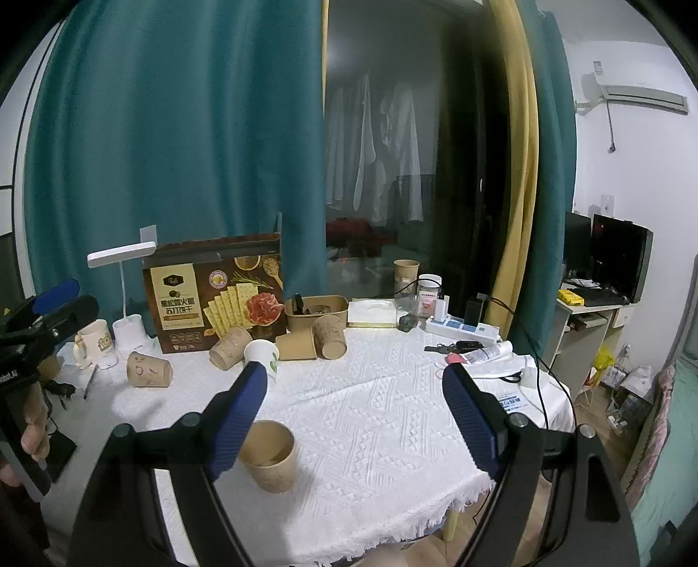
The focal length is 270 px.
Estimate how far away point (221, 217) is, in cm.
60.2
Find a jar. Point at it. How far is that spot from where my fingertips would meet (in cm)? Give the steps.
Where the fingertips would meet: at (355, 365), depth ≈ 12.9 cm
Jar: at (427, 290), depth ≈ 71.2 cm
Forward = object depth − fingertip depth = 71.2 − 12.9 = 58.3 cm
Right of the fingertips ≈ 20.1 cm
Down from the fingertips ≈ -4.1 cm
Distance = √(forward² + right² + down²) = √(58.3² + 20.1² + (-4.1)²) = 61.8 cm
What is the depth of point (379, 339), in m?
0.64
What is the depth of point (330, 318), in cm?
59.9
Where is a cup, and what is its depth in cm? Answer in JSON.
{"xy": [267, 453], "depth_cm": 29.8}
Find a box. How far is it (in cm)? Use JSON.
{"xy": [204, 288], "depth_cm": 51.9}
